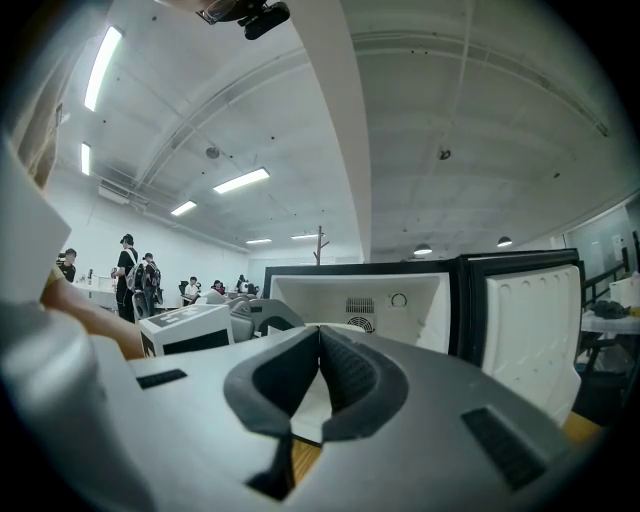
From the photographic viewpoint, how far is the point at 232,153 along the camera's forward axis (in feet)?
7.366

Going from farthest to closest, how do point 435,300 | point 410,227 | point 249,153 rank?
point 410,227, point 249,153, point 435,300

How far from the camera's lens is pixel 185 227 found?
4.463 m

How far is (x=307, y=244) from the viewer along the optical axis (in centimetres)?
541.0

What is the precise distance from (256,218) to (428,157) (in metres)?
4.746

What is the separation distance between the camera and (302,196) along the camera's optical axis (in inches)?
140.06

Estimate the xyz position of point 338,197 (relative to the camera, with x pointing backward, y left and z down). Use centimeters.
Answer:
(-353.4, -43.2, -138.0)

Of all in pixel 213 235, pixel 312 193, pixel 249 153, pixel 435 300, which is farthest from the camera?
pixel 213 235

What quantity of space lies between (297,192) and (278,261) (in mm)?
2980

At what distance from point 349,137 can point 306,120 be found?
5.150 feet

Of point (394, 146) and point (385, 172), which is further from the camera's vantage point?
point (385, 172)

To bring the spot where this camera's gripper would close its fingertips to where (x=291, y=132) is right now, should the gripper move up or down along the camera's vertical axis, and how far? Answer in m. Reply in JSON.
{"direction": "up", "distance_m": 1.947}

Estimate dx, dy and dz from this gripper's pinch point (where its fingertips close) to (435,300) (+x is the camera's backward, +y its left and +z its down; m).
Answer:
(-0.138, -0.229, 0.037)

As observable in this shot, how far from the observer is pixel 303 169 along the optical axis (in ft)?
8.964

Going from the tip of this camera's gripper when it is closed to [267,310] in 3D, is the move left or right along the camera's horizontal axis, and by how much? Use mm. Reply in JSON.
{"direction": "left", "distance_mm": 55}

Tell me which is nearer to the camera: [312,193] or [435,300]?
[435,300]

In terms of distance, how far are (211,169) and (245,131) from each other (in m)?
1.326

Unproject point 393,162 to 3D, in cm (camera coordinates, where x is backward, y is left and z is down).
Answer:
(-235.0, -132.3, -166.9)

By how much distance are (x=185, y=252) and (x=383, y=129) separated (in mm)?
6667

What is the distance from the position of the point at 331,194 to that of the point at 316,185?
17.79 inches

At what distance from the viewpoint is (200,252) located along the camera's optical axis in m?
4.838

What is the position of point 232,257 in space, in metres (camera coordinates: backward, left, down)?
(-5.770, 3.666, 0.138)

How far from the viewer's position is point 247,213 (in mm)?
4292

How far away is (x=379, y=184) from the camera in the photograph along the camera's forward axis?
9.545 feet

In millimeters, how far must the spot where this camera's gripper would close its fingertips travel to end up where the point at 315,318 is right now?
402

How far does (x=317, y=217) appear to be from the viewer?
4.451m

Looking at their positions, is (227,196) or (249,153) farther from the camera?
(227,196)
